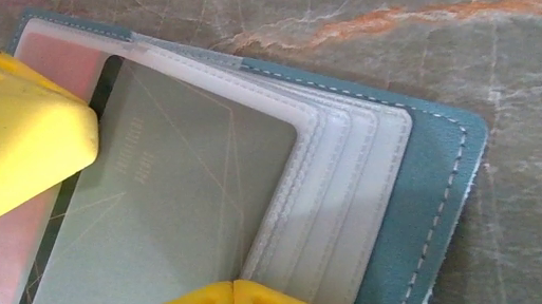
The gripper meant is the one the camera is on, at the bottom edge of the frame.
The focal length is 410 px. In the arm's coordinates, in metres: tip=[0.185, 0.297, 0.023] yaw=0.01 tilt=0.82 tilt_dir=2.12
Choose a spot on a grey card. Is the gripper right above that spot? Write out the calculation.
Grey card: pixel (164, 215)
Where the gripper would land: (255, 296)
Gap right in the picture ≈ -0.017 m
Gap up in the picture ≈ 0.020 m
Picture right, in the arm's axes = (cos(yaw), sin(yaw)) = (cos(0.01), sin(0.01)) = (1.000, 0.010)
Picture up, in the arm's axes = (-sin(yaw), cos(yaw)) = (-0.010, 1.000)
Move = gap right × picture right + gap up × picture up = -0.017 × (1.000, 0.010) + 0.020 × (-0.010, 1.000) = (-0.017, 0.020) m
Goal = tip + move = (0.185, 0.297) + (-0.017, 0.020) = (0.168, 0.317) m
Length of the move = √((-0.017)² + 0.020²) = 0.026 m
Lined up (within 0.02 m)? 0.026 ≥ 0.02, so no
